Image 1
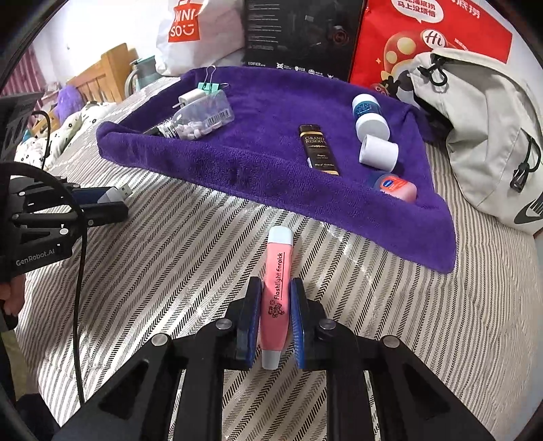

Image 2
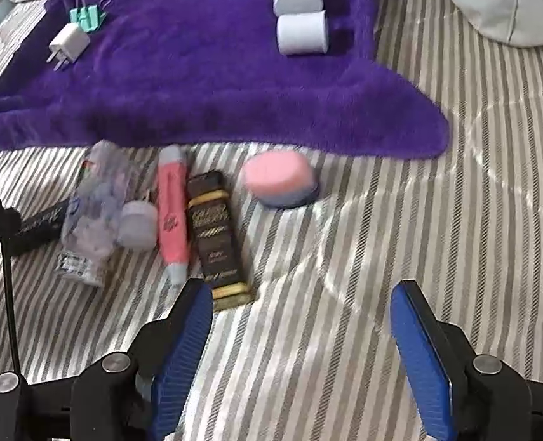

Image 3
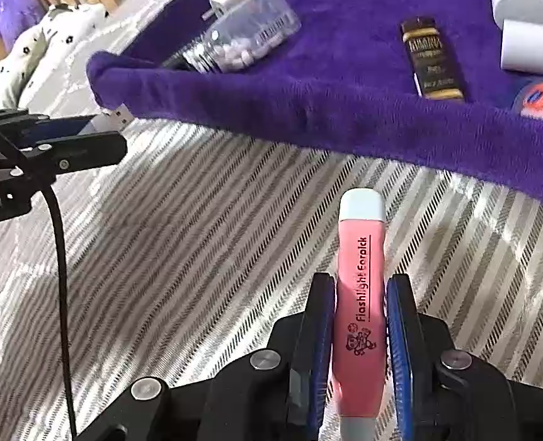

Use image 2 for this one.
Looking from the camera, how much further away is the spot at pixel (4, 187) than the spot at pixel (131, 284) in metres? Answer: 0.061m
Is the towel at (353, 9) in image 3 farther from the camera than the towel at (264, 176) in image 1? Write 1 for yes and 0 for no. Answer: 1
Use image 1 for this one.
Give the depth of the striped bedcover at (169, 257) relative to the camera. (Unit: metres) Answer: 0.134m
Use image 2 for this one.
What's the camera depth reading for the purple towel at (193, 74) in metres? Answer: 0.271m
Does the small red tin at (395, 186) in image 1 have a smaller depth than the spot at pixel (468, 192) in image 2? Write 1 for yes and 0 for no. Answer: 1
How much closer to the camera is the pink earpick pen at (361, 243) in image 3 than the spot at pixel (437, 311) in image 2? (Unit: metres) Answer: 0.052m
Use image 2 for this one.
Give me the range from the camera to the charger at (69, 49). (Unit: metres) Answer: 0.304m
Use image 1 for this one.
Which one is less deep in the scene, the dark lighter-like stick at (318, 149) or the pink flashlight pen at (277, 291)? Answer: the pink flashlight pen
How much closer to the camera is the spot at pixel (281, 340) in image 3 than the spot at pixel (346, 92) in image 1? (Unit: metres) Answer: 0.134m
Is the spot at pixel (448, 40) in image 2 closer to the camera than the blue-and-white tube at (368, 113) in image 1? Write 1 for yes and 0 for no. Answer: 0
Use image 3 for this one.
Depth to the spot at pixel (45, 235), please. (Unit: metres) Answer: 0.265m
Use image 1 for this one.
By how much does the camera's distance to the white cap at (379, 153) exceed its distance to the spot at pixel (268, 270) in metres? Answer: 0.038m
